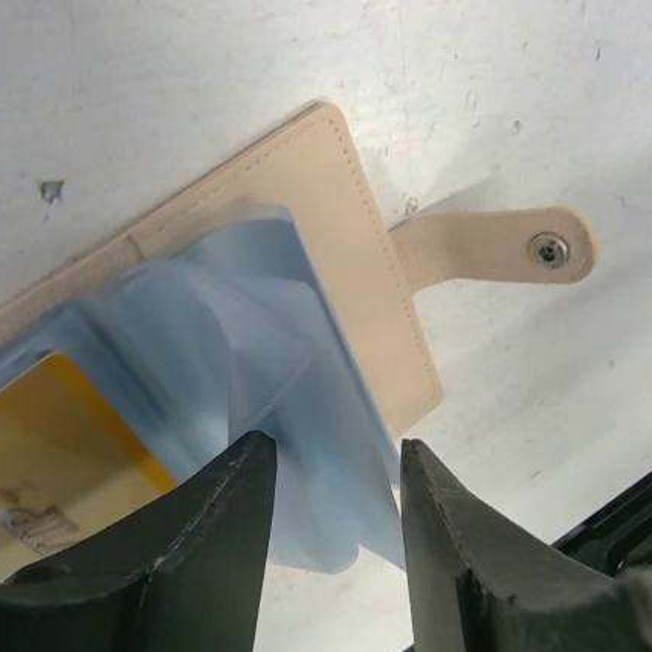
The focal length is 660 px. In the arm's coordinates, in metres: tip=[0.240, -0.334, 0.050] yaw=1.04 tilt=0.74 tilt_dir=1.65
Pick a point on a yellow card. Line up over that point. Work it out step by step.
Yellow card: pixel (38, 469)
Going straight down, the gripper lands at: (318, 436)
Offset right in the image ≈ -0.056 m
Offset up in the image ≈ 0.001 m
Image right, in the arm's axes = (cos(yaw), sin(yaw)) = (cos(1.04), sin(1.04)) = (0.506, 0.862)
Image up, in the arm's axes = (-sin(yaw), cos(yaw)) = (-0.862, 0.506)
Move = offset right × image right + offset up × image up = -0.056 × (0.506, 0.862) + 0.001 × (-0.862, 0.506) = (-0.029, -0.048) m
Target = tip + move = (0.240, -0.334) + (-0.029, -0.048) = (0.211, -0.382) m
Length of the move = √((-0.029)² + (-0.048)²) = 0.056 m
Lined up already (within 0.02 m)? 0.056 ≥ 0.02, so no
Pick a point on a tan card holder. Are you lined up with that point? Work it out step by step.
Tan card holder: pixel (300, 171)
Going straight down, the gripper lands at: (318, 436)
Offset right in the image ≈ 0.017 m (as if seen from straight overhead; perspective puts the point's pixel left of the landing spot)
Offset up in the image ≈ 0.054 m
Image right, in the arm's axes = (cos(yaw), sin(yaw)) = (cos(1.04), sin(1.04)) = (0.506, 0.862)
Image up, in the arm's axes = (-sin(yaw), cos(yaw)) = (-0.862, 0.506)
Move = offset right × image right + offset up × image up = 0.017 × (0.506, 0.862) + 0.054 × (-0.862, 0.506) = (-0.038, 0.042) m
Target = tip + move = (0.240, -0.334) + (-0.038, 0.042) = (0.202, -0.292) m
Length of the move = √((-0.038)² + 0.042²) = 0.057 m
Lined up (within 0.02 m)? 0.057 ≥ 0.02, so no
